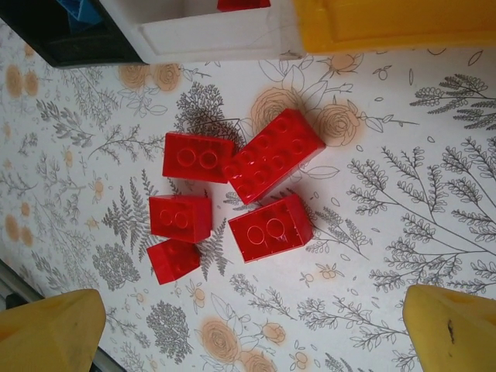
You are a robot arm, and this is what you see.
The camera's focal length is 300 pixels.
Distance from the claw tips to the red bricks seen at (270,228) is estimated at 105 mm.
